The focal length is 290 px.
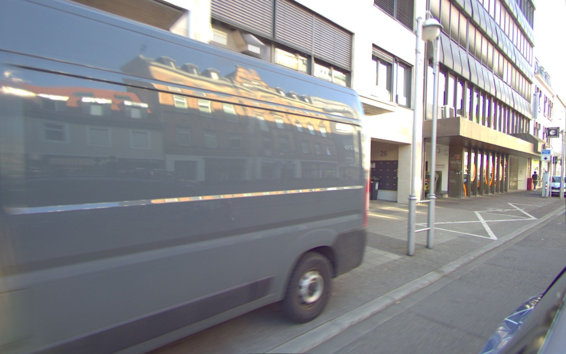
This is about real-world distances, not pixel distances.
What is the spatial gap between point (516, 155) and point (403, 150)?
70.4 ft

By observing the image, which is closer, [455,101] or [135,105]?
[135,105]

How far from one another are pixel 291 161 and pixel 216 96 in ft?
2.88

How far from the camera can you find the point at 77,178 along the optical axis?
5.14 ft

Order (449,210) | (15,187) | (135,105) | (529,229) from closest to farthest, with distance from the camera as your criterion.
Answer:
(15,187) → (135,105) → (529,229) → (449,210)

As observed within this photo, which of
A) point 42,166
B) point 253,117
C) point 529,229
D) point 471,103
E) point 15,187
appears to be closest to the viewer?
point 15,187

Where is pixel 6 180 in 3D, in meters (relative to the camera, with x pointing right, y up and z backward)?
(-1.28, -0.03, -1.37)

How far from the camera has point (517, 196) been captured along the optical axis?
18.2m

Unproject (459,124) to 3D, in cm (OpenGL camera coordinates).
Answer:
(754, 196, -1223)

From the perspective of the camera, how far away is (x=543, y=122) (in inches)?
1222

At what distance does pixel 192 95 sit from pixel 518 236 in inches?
341

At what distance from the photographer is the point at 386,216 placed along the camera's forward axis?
9245 mm

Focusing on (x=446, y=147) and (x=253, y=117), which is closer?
(x=253, y=117)

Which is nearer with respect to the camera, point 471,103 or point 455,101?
point 455,101

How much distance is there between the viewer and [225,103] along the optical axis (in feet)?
7.16

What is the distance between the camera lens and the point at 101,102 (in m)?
1.64

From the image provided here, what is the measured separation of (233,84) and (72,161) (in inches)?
46.2

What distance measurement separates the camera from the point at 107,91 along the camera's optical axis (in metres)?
1.68

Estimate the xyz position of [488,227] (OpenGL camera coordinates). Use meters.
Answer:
(5.75, -1.43, -8.06)

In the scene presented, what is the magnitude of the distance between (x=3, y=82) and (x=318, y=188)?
90.4 inches

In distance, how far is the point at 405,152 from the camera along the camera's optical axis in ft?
42.5

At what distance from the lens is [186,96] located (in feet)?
6.50

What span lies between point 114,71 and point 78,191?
0.69 m
